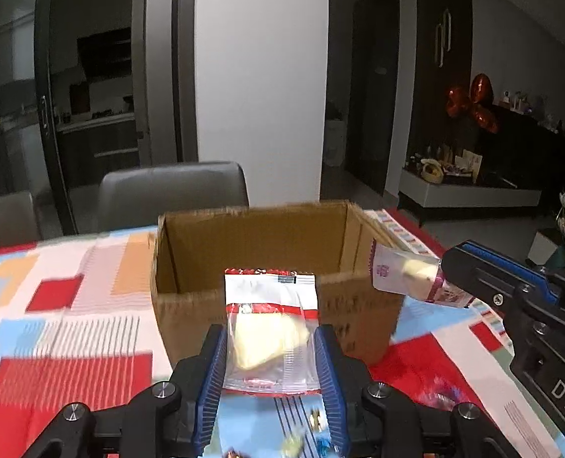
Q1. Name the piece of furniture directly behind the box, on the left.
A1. A dark chair

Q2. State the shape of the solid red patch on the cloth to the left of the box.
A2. Roughly rectangular

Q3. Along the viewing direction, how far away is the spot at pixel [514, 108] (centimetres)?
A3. 230.2 centimeters

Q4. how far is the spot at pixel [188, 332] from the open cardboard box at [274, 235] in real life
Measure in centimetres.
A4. 17.7 centimeters

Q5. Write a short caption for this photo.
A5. Robot gripper holding a packet near a box

